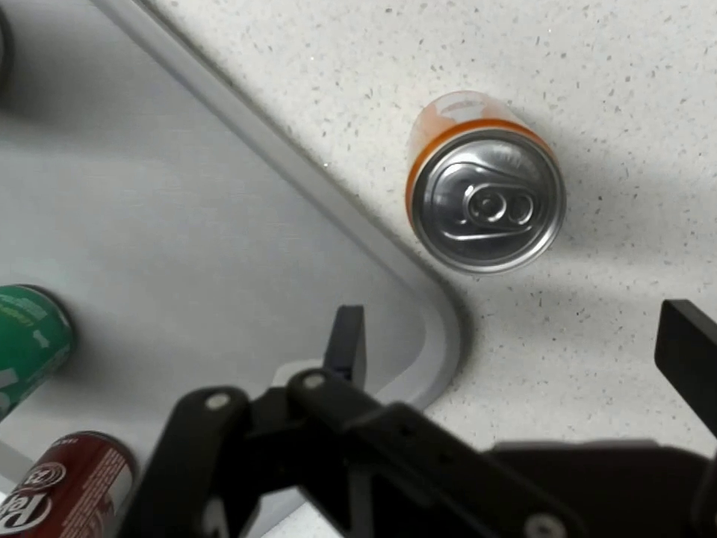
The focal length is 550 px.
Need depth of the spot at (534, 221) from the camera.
Around 17.6 centimeters
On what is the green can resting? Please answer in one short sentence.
The green can is resting on the grey tray.
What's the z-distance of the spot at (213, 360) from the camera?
Around 34.3 centimeters
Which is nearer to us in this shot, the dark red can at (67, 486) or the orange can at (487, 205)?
The orange can
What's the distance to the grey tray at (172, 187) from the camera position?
Around 30.0 centimeters
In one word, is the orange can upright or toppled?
Upright
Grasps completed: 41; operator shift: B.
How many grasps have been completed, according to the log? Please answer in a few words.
41 grasps
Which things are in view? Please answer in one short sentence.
An orange can, a green can, a dark red can, a grey tray, a speckled surface and parts of a black gripper are in view.
